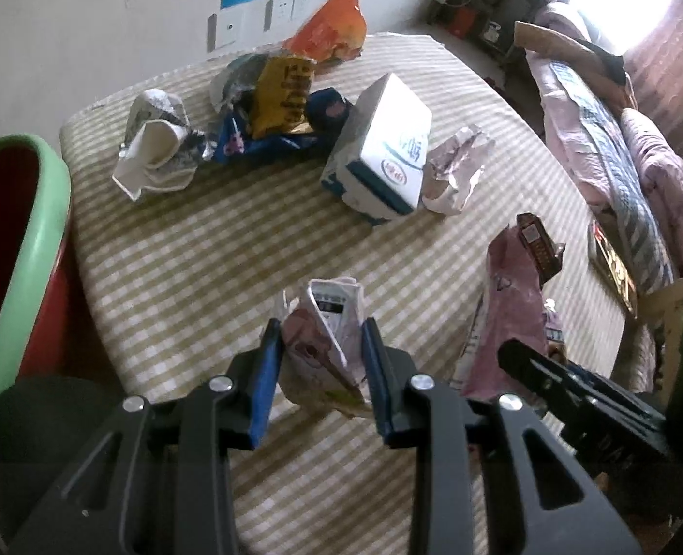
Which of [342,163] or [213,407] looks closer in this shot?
[213,407]

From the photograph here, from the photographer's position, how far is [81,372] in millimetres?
116

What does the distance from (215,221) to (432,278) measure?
0.146 m

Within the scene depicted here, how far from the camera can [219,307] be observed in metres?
0.153

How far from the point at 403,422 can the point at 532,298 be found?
0.126 metres

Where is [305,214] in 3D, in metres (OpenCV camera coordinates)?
(-0.023, -0.040, 0.187)

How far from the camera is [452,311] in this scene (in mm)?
194

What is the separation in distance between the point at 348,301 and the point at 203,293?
0.284 ft

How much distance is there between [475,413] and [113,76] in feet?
1.840

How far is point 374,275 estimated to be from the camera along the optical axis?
0.613 feet

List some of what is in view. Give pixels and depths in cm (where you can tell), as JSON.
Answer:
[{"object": "orange bag", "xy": [336, 26], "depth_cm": 18.7}, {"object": "milk carton", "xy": [384, 142], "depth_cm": 16.3}, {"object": "checked tablecloth", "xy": [230, 248], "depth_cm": 16.5}, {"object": "silvery wrapper", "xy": [457, 171], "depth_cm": 20.3}, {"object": "bed", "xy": [616, 142]}, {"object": "small crumpled pink-and-white wrapper", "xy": [326, 316], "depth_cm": 11.2}]

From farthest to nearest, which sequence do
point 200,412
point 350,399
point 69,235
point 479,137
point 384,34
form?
point 384,34, point 479,137, point 69,235, point 350,399, point 200,412

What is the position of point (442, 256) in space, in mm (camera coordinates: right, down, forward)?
(73, -14, 207)

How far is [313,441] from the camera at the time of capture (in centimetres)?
14.3

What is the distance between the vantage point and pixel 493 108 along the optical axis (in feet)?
1.063

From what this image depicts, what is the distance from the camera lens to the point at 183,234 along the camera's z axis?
159 millimetres

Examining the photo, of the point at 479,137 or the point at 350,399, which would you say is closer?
the point at 350,399

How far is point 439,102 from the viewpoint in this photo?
0.925 ft
